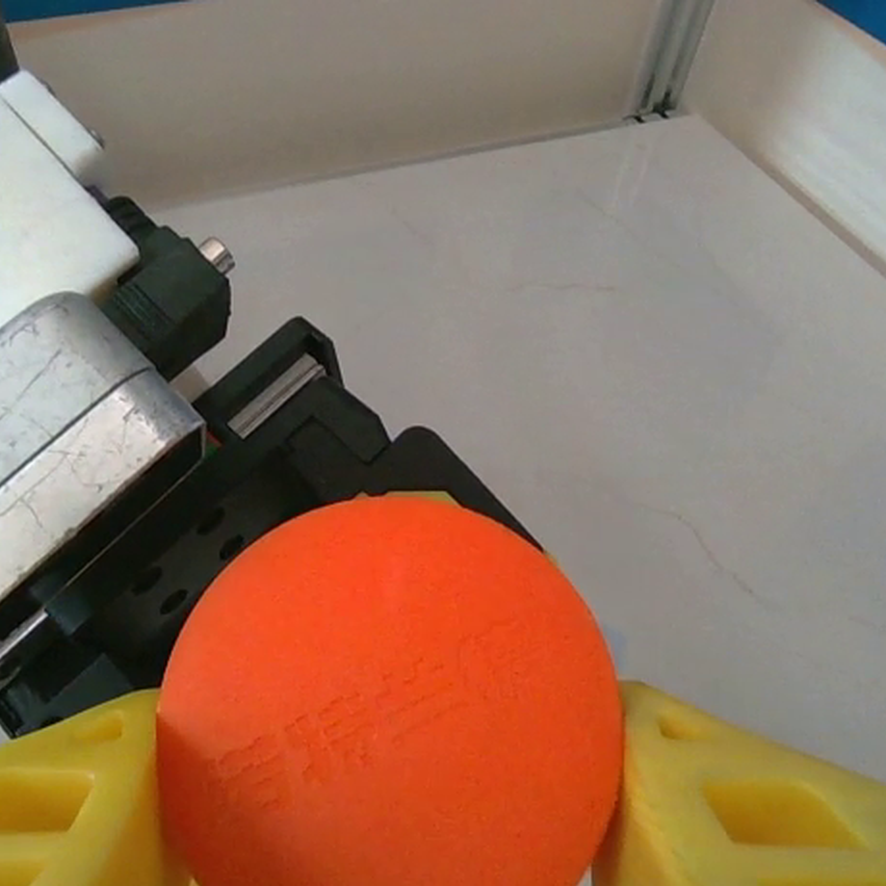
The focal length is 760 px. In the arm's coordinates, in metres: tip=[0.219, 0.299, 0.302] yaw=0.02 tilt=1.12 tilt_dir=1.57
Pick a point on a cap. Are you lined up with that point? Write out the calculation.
Cap: at (388, 715)
Where the gripper would land if it went straight down: (394, 732)
Gap right in the picture: about -0.002 m
Gap up in the picture: about -0.005 m (measured in the arm's xy plane; from this camera angle, the point appears above the landing spot)
Picture right, in the arm's axes = (cos(yaw), sin(yaw)) = (cos(0.02), sin(0.02)) = (1.000, 0.020)
Picture up, in the arm's axes = (-sin(yaw), cos(yaw)) = (-0.020, 1.000)
Move = gap right * picture right + gap up * picture up = -0.002 * (1.000, 0.020) + (-0.005) * (-0.020, 1.000) = (-0.002, -0.005) m
Goal = tip + move = (0.219, 0.299) + (-0.002, -0.005) = (0.217, 0.294) m
Length of the move = sqrt((-0.002)^2 + (-0.005)^2) = 0.005 m
Lined up (within 0.02 m)? 0.005 < 0.02, so yes
